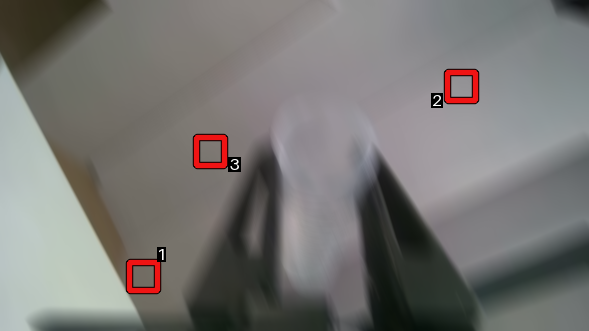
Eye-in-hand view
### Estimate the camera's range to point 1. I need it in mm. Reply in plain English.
Along the camera's viewing axis, point 1 is 1131 mm out.

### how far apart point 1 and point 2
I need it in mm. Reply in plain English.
The 3D distance between point 1 and point 2 comes to 1298 mm.

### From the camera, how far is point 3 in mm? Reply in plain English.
The picture puts point 3 at a depth of 1162 mm.

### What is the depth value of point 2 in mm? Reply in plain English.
The estimated depth of point 2 from the camera is 923 mm.

